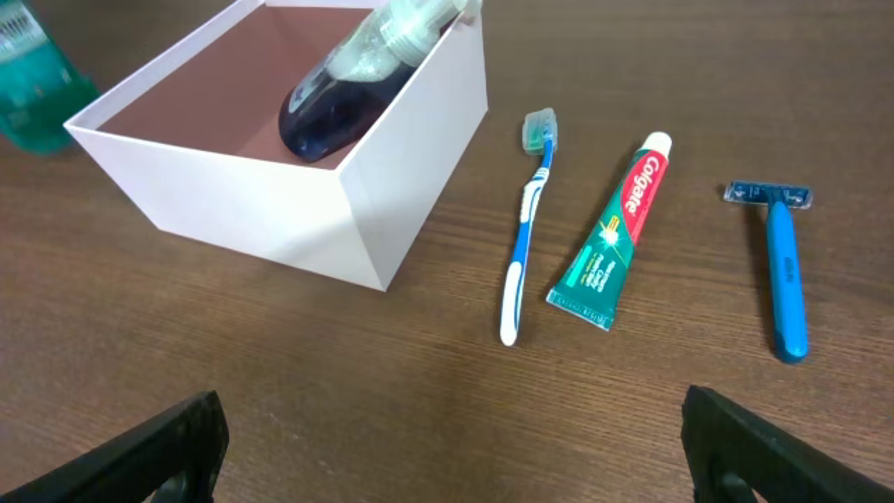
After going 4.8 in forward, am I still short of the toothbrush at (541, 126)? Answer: Yes.
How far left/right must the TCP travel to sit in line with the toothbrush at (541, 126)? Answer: Right: 6.9 cm.
